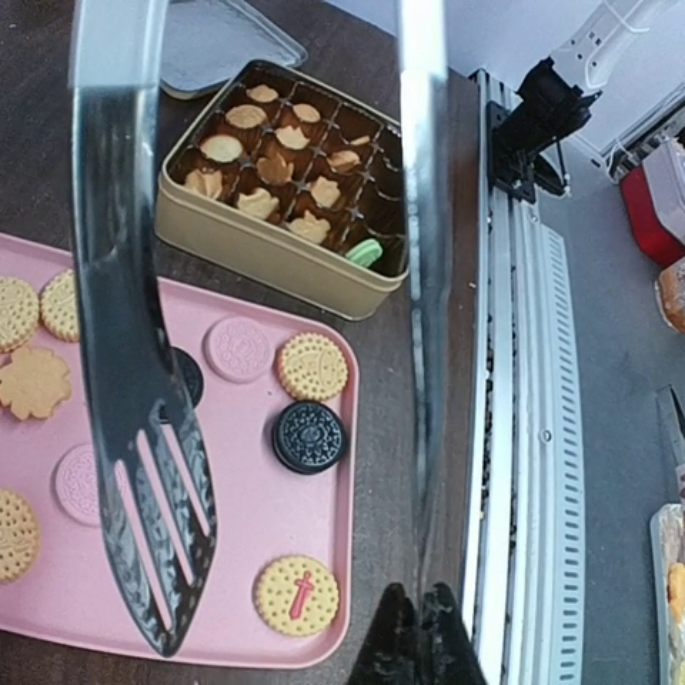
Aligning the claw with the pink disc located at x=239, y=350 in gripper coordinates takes 11.2 centimeters to the left and 2.9 centimeters down.
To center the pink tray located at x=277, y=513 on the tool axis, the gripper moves 8.2 centimeters to the left and 10.7 centimeters down.
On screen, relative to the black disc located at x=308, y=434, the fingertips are lower.
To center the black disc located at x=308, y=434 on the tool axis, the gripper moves 6.6 centimeters to the left and 7.4 centimeters down.
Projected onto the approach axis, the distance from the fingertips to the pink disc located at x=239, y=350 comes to 20.3 centimeters.
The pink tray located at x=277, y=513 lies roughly 19.6 centimeters from the fingertips.
